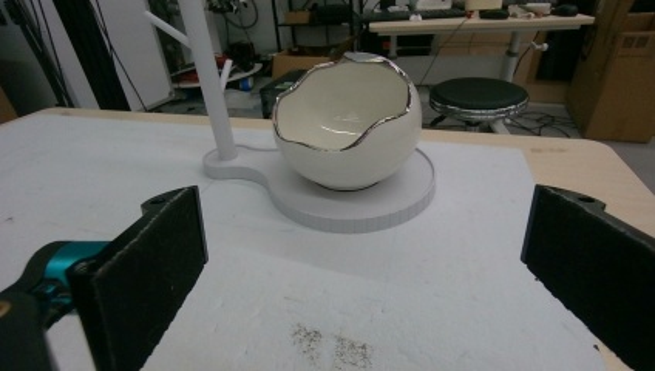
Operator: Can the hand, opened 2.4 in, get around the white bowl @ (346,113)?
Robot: No
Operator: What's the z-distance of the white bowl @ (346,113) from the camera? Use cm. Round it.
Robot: Close to 36 cm.
